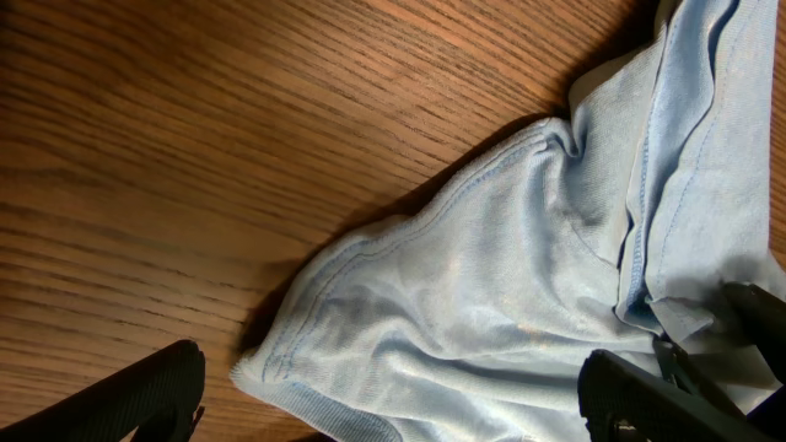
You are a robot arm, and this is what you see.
| gripper lateral delta to the cloth at pixel (x=569, y=253) (centimeters; positive means left) | -7.4 |
| forward distance from fingertips along the approach axis to the cloth at pixel (x=569, y=253) (centimeters) | 7.4 |
